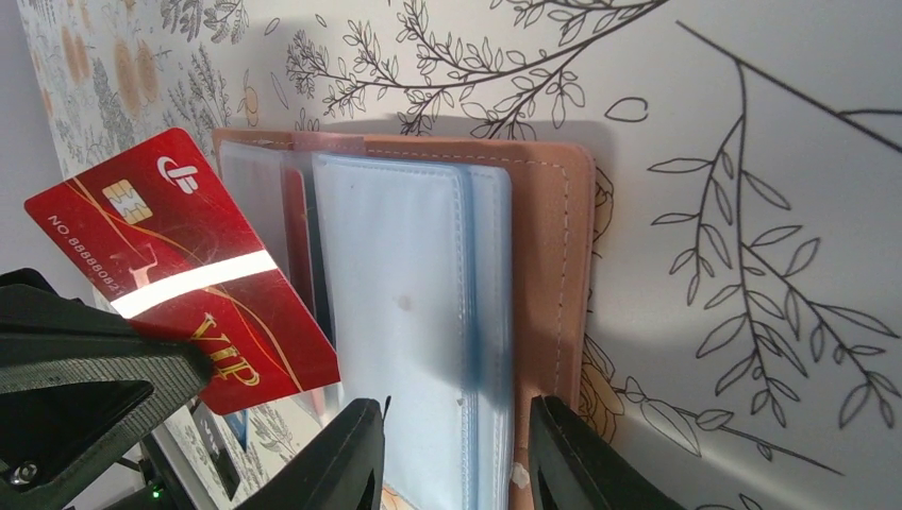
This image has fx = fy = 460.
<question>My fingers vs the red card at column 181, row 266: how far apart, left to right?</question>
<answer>7.9 cm to the left to line up with the red card at column 181, row 266.</answer>
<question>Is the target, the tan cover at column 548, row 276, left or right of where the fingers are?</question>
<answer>Looks like right.</answer>
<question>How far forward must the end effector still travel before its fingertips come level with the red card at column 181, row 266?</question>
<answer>Close to 4.0 cm.</answer>
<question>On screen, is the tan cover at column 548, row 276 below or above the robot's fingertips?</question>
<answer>In the image, the tan cover at column 548, row 276 is above the robot's fingertips.</answer>
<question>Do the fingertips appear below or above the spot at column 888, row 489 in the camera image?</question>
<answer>The fingertips appear above the spot at column 888, row 489 in the camera image.</answer>
